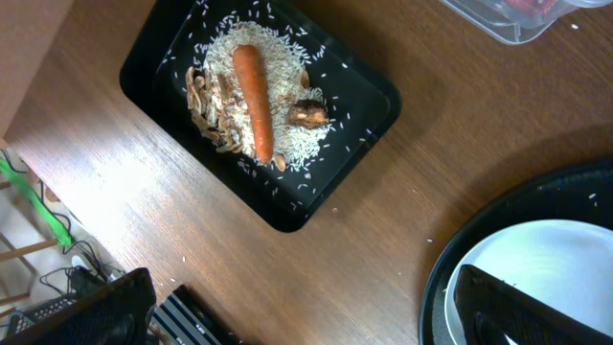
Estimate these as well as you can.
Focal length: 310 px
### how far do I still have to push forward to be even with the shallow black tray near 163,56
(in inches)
roughly 12.8 in

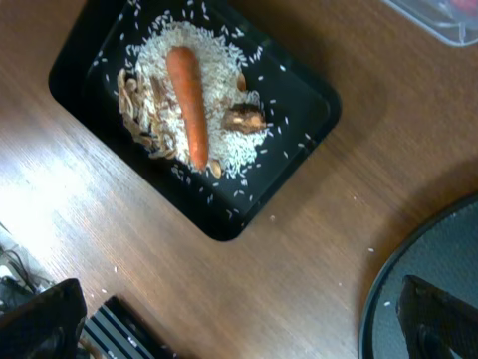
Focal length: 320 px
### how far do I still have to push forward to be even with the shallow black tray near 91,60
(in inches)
roughly 12.8 in

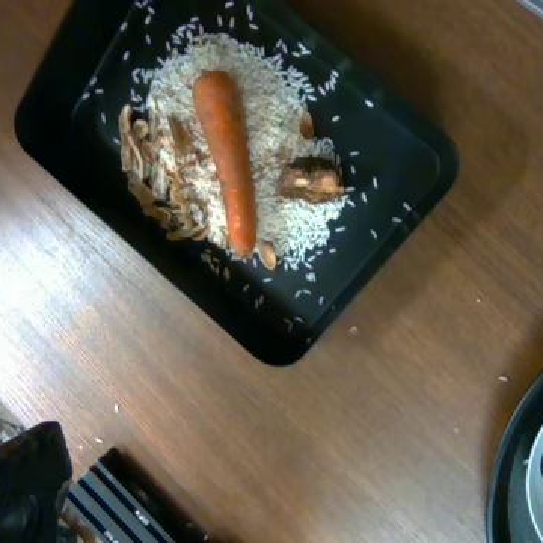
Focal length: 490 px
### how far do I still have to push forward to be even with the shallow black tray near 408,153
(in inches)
roughly 10.0 in

